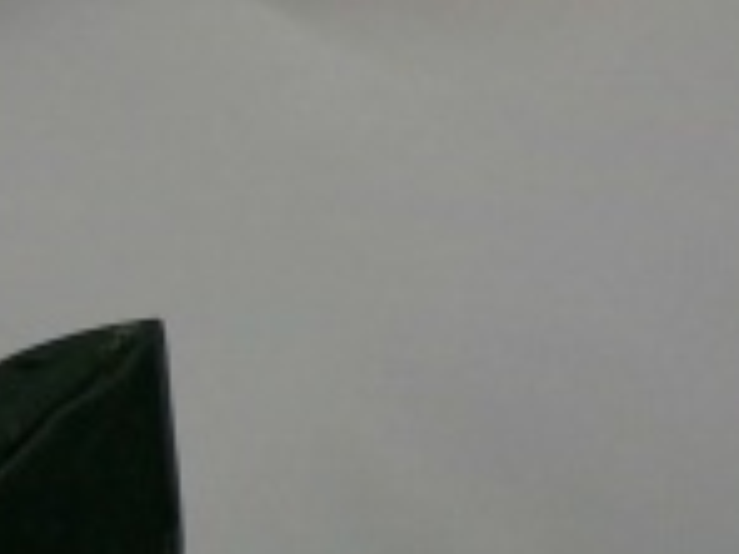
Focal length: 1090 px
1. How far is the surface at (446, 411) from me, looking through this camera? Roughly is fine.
approximately 23 cm
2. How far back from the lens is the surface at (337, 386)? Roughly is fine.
approximately 24 cm
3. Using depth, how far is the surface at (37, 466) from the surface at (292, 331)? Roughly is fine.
approximately 18 cm
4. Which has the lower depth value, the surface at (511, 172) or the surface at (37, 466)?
the surface at (37, 466)
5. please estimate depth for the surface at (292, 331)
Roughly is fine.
approximately 25 cm
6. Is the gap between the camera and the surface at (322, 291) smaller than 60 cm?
yes
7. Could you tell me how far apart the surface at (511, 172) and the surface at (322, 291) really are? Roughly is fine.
approximately 6 cm
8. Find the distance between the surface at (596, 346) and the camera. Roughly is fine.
approximately 23 cm
